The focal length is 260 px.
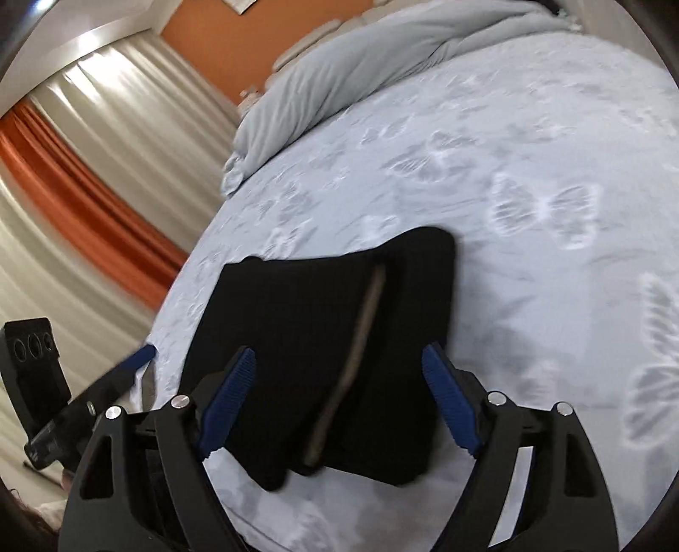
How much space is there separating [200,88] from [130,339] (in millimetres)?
2148

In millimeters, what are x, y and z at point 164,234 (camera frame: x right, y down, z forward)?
(-1115, -263, 1396)

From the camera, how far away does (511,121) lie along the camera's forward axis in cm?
24.5

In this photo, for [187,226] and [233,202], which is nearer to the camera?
[233,202]

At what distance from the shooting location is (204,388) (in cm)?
7.7

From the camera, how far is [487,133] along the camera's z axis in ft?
0.856

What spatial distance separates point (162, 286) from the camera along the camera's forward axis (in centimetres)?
132.1

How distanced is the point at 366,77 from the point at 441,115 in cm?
52.5

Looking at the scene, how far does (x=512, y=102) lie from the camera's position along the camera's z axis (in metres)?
0.267

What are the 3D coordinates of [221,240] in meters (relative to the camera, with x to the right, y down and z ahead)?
(-0.324, -0.096, 0.674)

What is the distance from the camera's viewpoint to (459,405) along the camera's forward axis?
0.072 metres

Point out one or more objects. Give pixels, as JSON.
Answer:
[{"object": "pants", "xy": [323, 339]}, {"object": "grey-brown seam strip", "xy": [356, 361]}]

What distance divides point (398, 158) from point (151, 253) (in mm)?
1529

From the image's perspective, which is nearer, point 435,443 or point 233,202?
point 435,443

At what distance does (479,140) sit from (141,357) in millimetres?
439

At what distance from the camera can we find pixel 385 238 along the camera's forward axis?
261 millimetres

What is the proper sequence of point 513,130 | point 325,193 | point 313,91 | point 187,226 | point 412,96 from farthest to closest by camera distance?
1. point 187,226
2. point 313,91
3. point 412,96
4. point 325,193
5. point 513,130

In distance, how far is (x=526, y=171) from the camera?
0.629 feet
